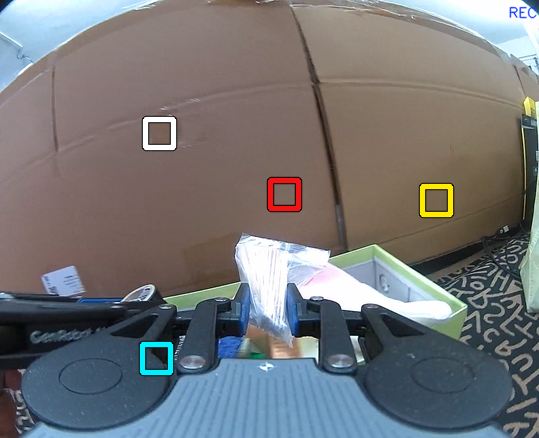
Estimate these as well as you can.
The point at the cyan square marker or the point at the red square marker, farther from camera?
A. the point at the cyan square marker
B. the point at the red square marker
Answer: B. the point at the red square marker
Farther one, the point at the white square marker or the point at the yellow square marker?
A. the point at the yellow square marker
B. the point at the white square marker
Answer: A. the point at the yellow square marker
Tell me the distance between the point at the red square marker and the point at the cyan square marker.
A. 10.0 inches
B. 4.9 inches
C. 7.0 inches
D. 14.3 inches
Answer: A. 10.0 inches
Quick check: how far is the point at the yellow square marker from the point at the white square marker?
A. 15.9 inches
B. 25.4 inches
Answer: A. 15.9 inches
